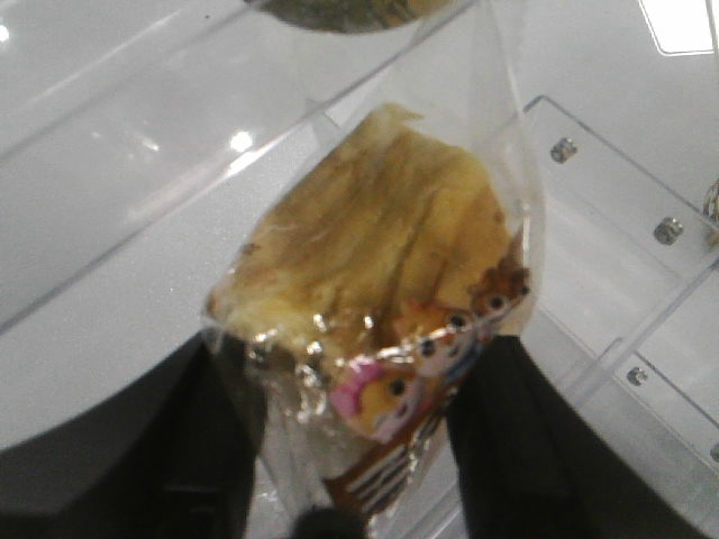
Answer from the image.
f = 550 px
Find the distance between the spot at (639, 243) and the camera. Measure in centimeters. Approximately 31.2 cm.
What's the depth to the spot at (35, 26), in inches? Approximately 15.8 in.
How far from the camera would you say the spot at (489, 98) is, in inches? Approximately 14.1 in.
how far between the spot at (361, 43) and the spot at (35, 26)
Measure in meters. Approximately 0.237 m.
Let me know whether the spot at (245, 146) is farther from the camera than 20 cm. Yes.
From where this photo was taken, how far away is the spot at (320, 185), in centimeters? Approximately 10.7 cm.
